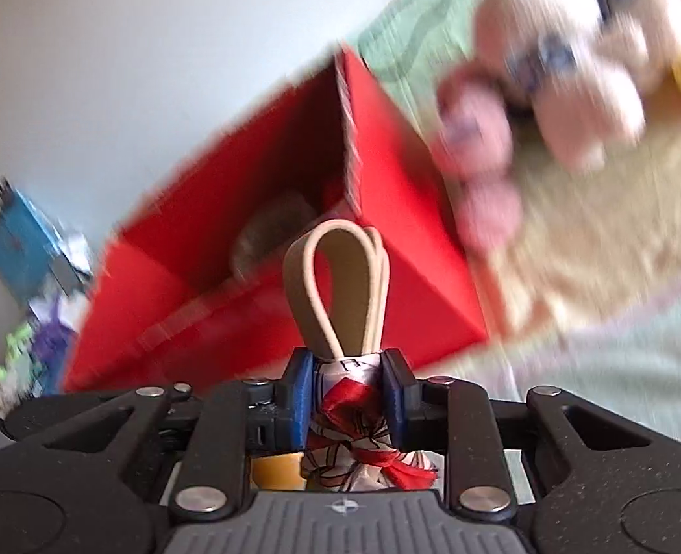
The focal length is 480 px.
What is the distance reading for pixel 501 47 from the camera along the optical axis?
0.786ft

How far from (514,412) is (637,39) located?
22.6 centimetres

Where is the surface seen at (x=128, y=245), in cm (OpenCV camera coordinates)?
(-21.7, -2.9, 46.3)

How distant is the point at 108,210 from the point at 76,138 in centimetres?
18.0

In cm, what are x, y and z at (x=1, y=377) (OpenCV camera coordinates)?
(-80.7, 25.5, 93.6)

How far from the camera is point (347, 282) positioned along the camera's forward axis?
0.14m

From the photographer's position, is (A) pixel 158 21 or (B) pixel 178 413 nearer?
(B) pixel 178 413

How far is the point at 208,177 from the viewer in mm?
407

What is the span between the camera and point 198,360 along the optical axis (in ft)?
0.90

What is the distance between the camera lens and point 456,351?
278mm

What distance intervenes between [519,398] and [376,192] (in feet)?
0.44

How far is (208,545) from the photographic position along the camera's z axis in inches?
1.96

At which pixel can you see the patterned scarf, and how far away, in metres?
(355, 430), 0.123 metres

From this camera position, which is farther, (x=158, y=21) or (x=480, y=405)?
(x=158, y=21)

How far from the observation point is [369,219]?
0.20 meters

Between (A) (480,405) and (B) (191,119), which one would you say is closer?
(A) (480,405)

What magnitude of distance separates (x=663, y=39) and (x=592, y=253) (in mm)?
132

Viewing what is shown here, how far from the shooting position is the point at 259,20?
68.3 cm
